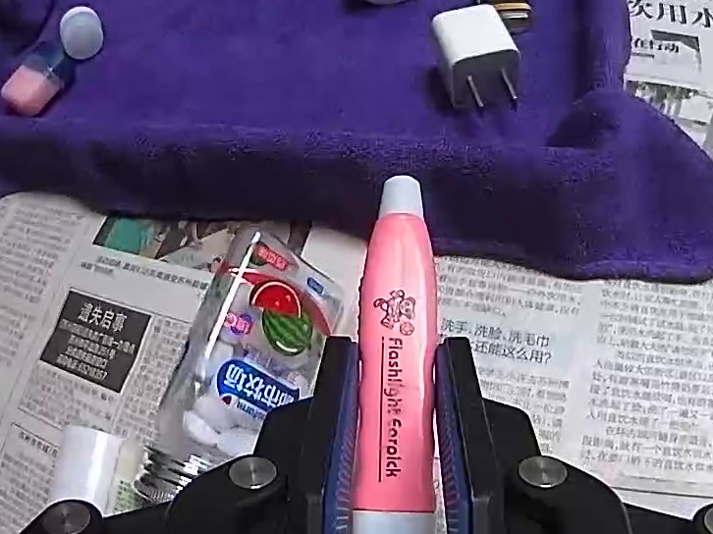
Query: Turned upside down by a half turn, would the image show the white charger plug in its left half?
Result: Yes.
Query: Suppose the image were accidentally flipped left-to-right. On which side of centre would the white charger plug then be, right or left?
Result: Left.
